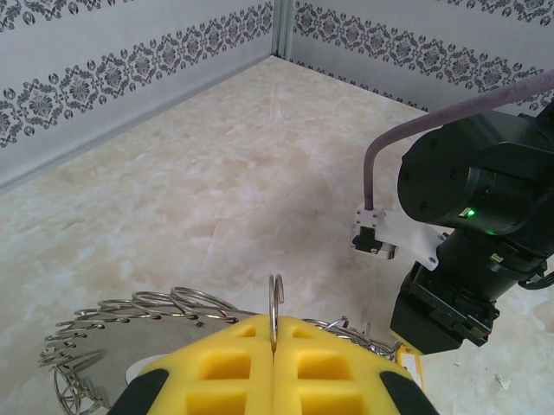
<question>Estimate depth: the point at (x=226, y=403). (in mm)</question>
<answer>Around 60 millimeters.</answer>
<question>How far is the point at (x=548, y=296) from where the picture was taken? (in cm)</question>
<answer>Close to 39.2 centimeters.</answer>
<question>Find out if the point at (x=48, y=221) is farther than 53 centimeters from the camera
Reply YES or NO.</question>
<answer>NO</answer>
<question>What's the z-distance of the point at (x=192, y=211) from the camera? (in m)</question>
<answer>Close to 0.449 meters.</answer>
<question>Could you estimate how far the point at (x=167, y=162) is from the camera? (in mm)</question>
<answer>Around 514 millimeters.</answer>
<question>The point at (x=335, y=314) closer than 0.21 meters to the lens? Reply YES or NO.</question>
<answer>NO</answer>
